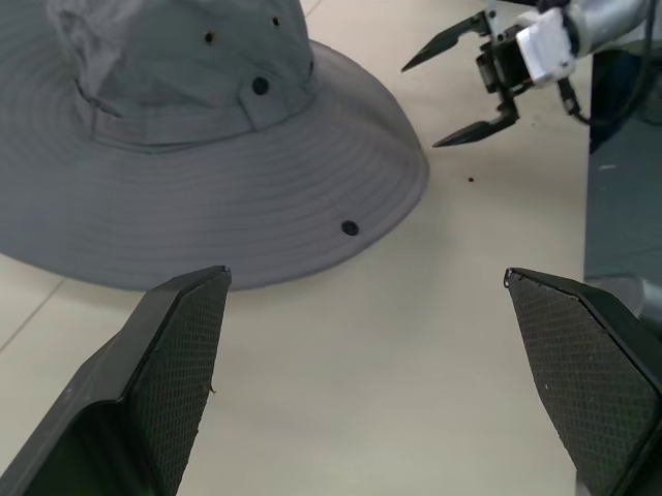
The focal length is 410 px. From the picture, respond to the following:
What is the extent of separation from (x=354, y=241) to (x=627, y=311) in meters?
0.17

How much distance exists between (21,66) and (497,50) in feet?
1.10

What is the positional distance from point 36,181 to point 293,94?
0.519ft

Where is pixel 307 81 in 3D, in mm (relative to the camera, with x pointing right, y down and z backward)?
(-16, -117, -282)

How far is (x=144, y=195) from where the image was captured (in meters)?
0.23

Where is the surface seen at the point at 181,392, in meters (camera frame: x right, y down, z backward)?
(-0.026, 0.025, -0.072)

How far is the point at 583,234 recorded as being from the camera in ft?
1.11

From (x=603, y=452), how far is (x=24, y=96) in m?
0.32

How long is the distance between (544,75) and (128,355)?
0.34 metres

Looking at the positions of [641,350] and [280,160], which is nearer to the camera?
[641,350]

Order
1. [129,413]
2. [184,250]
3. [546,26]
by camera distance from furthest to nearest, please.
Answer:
[546,26] > [184,250] > [129,413]

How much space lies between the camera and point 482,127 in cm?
35.1

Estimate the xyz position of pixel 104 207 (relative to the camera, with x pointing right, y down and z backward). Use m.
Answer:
(-0.121, -0.023, -0.217)

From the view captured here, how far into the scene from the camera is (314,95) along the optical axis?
0.30 m

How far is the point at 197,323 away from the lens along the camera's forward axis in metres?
0.08

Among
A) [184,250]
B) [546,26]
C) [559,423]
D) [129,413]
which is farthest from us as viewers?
[546,26]

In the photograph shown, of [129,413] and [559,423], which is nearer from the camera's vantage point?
[129,413]

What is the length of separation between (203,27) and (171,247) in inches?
4.69

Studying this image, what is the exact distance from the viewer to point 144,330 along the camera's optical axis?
66 mm

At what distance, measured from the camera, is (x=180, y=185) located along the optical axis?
23.1 centimetres

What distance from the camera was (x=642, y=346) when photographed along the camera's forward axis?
0.207 feet

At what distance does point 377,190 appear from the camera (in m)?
0.27

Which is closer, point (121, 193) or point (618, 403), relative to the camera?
point (618, 403)
